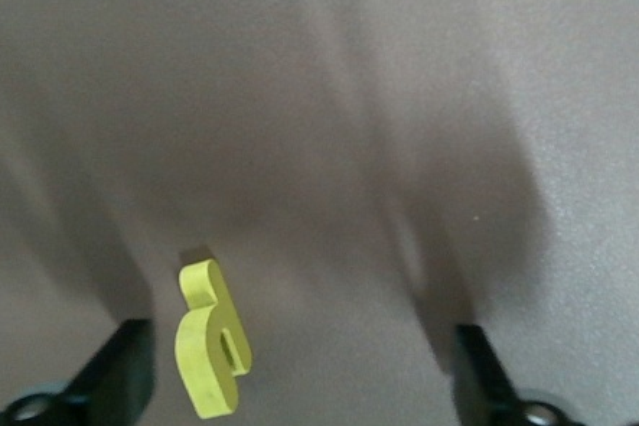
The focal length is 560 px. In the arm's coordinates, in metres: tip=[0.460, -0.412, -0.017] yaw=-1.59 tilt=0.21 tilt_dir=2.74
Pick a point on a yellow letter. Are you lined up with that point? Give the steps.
Yellow letter: at (211, 344)
Spot straight below the gripper: (304, 356)
Gap right in the picture ≈ -0.018 m
Gap up in the picture ≈ 0.022 m
Picture right, in the arm's axes = (cos(yaw), sin(yaw)) = (cos(-1.59), sin(-1.59)) = (-0.019, -1.000)
Picture up, in the arm's axes = (-sin(yaw), cos(yaw)) = (1.000, -0.019)
Move = gap right × picture right + gap up × picture up = -0.018 × (-0.019, -1.000) + 0.022 × (1.000, -0.019) = (0.022, 0.018) m
Target = tip + move = (0.460, -0.412) + (0.022, 0.018) = (0.482, -0.394) m
Distance to move = √(0.022² + 0.018²) = 0.028 m
Lined up (within 0.02 m)? 0.028 ≥ 0.02, so no
